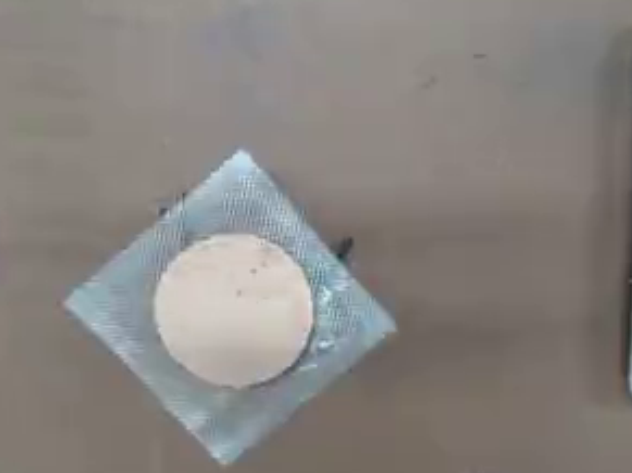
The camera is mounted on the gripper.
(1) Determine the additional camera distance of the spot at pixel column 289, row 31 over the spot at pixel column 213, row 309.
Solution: 99mm.
